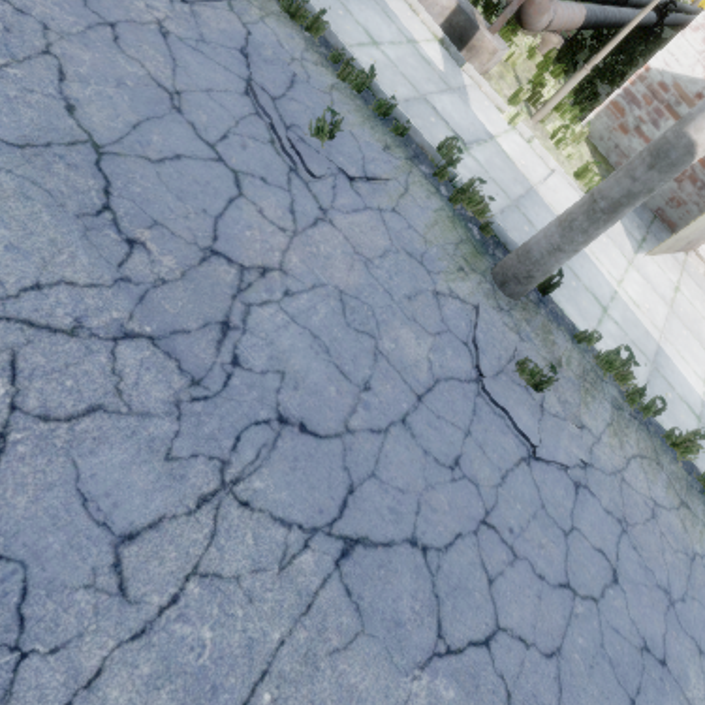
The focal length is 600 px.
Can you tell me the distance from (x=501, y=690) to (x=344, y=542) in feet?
4.85

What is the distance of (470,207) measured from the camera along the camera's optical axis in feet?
23.8

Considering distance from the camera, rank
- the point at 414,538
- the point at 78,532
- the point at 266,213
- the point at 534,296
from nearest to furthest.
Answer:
the point at 78,532 → the point at 414,538 → the point at 266,213 → the point at 534,296

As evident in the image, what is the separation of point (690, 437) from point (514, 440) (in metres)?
2.85

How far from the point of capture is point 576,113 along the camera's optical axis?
38.3 feet

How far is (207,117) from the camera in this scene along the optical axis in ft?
17.8

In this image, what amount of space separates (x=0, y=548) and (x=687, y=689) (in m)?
5.37

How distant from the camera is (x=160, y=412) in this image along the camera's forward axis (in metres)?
3.95

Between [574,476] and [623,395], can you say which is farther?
[623,395]

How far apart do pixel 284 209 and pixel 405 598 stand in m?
3.27

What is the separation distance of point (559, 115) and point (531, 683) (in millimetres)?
10180

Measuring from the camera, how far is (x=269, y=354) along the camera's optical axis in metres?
4.58

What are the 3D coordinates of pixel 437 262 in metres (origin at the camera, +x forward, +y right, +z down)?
(6.32, 0.92, -0.98)

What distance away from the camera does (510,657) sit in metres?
4.49

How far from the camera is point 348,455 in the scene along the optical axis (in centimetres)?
454

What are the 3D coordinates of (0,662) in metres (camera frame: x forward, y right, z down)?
(3.06, -1.48, 1.30)

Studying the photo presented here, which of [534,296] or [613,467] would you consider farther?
[534,296]

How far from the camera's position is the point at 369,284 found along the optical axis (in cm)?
555

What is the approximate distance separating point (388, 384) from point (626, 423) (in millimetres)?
3471

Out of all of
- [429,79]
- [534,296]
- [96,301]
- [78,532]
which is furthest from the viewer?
[429,79]

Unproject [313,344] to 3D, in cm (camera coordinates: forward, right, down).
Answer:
(485, -29, -8)

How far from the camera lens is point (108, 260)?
4.23 m
